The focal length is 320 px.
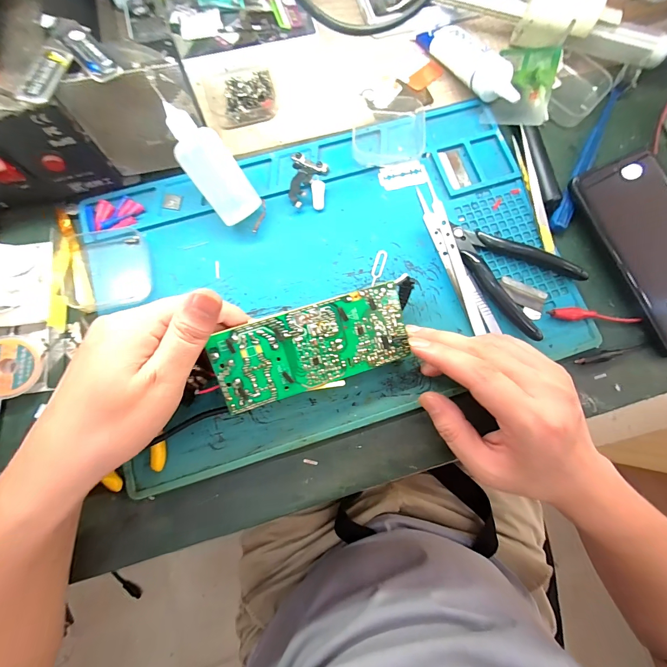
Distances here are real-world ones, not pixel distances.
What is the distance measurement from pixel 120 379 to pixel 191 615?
1057mm

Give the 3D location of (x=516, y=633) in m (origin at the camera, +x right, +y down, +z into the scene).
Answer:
(0.147, 0.241, 0.261)

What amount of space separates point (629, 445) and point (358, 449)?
4.587ft

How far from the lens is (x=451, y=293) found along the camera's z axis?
26.8 cm

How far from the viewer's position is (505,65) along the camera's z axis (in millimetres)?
286

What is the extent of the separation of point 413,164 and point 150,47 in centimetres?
21.2

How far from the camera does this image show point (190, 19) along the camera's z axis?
32.3cm

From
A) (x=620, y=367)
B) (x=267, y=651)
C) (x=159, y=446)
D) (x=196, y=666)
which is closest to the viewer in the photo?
(x=159, y=446)

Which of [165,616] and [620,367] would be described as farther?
[165,616]

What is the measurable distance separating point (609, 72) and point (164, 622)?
4.467ft

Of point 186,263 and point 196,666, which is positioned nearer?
point 186,263

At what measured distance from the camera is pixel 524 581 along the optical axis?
1.264ft

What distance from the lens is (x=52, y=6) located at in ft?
0.914

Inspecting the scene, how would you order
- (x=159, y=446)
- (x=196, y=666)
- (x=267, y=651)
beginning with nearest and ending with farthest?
(x=159, y=446) < (x=267, y=651) < (x=196, y=666)

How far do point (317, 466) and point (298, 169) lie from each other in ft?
0.820

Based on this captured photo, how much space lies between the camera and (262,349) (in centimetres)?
21.6

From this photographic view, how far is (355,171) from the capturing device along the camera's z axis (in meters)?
0.290

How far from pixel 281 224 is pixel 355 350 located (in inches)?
5.19

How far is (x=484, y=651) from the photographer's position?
24.8 cm

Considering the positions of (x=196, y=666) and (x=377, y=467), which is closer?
(x=377, y=467)

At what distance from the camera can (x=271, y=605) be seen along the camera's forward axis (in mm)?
365

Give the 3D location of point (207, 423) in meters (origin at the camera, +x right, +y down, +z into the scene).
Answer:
(-0.095, 0.067, 0.244)

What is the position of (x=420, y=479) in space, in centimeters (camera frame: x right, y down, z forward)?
(12.3, 20.5, 45.7)
